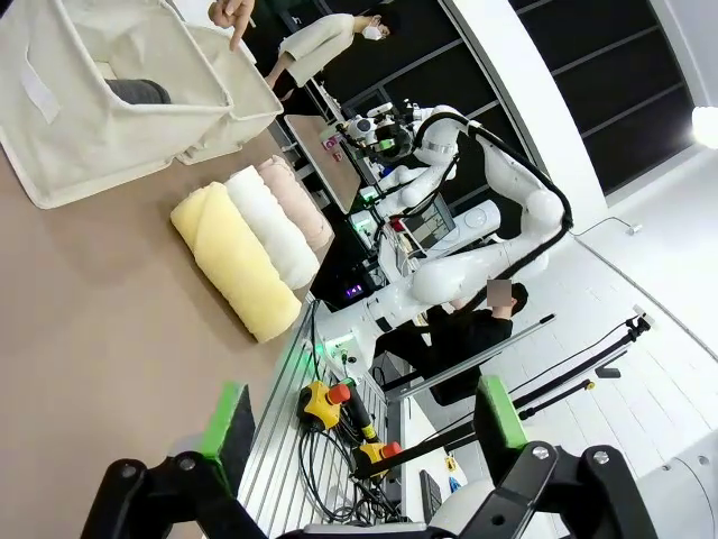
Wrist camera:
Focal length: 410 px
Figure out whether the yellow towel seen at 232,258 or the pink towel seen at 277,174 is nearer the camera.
yellow towel
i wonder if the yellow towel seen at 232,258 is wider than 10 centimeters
No
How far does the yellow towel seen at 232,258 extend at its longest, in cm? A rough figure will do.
21
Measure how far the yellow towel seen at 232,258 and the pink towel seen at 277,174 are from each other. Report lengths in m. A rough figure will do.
0.36
